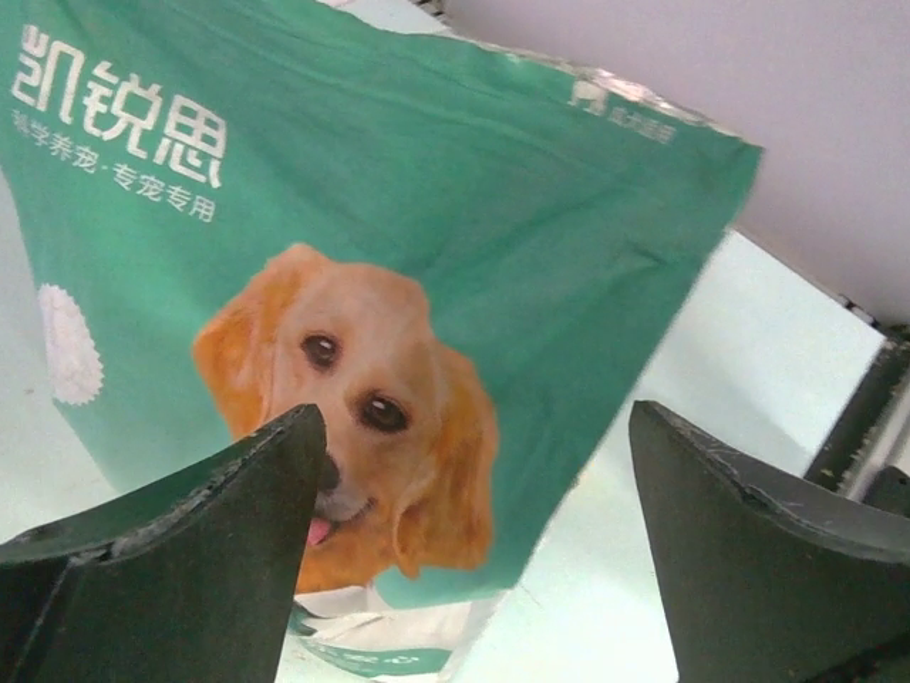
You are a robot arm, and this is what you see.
Distance from the claw tips to the bag @ (417,273) is estimated at 39 mm.
